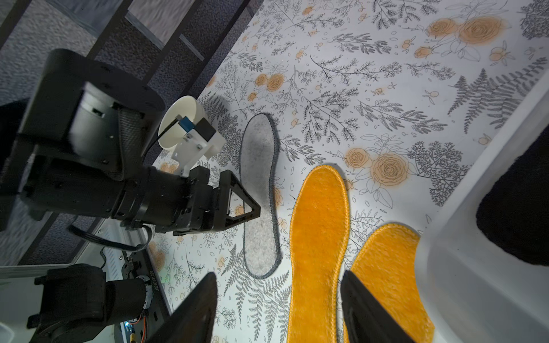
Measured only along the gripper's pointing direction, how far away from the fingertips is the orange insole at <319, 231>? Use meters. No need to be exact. about 0.13 m
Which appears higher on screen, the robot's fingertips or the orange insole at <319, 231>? the orange insole at <319, 231>
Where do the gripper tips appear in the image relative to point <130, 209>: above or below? below
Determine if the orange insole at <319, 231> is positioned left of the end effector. no
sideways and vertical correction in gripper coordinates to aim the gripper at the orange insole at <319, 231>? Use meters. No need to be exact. 0.05 m right; 0.08 m down
